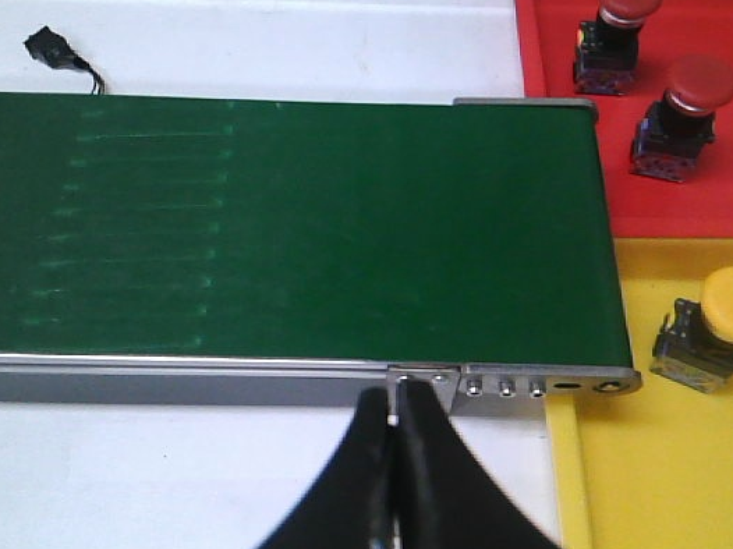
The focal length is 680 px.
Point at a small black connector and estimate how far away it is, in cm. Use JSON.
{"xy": [48, 45], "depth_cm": 46.3}
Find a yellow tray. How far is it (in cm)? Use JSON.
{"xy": [704, 498], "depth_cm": 33.6}
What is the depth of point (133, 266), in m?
0.323
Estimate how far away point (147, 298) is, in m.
0.315
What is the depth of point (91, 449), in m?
0.345
